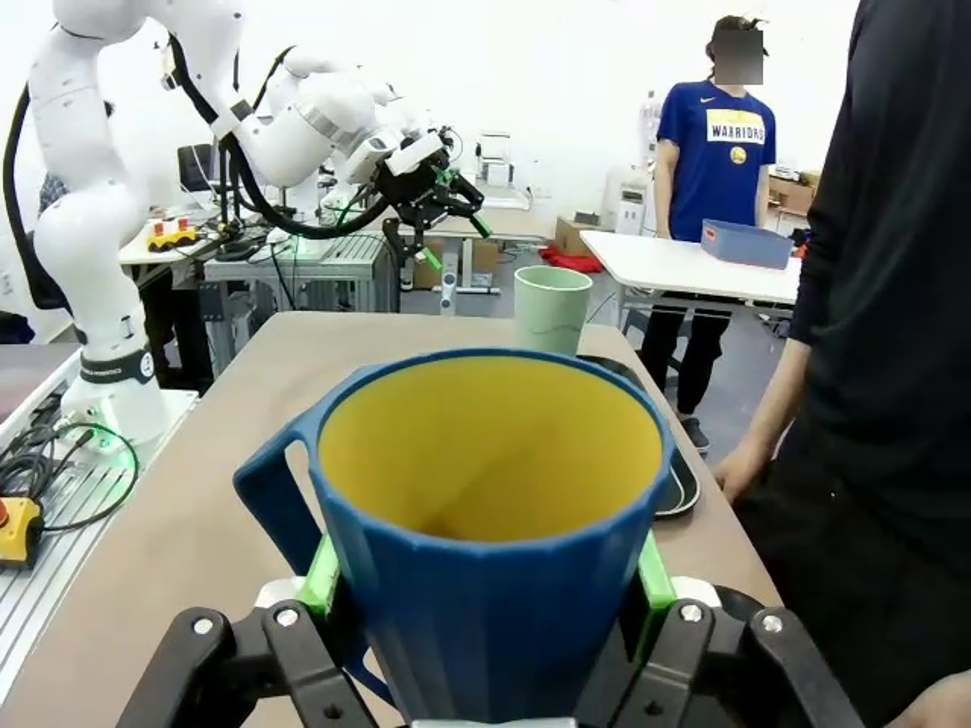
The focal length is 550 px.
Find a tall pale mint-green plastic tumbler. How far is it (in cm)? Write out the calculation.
Position in the image: (551, 294)
Endpoints: (515, 304), (587, 315)
Size in the image = sqrt((587 - 515)**2 + (315 - 304)**2) = 73 px
True size ~ 8.1 cm
Distance = focal length * true size / size in the image = 550 * 8.1 / 73 = 61.0 cm
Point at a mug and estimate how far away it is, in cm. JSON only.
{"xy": [487, 478], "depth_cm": 14.9}
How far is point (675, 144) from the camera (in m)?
1.808
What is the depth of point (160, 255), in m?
1.619
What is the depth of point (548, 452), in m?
0.141
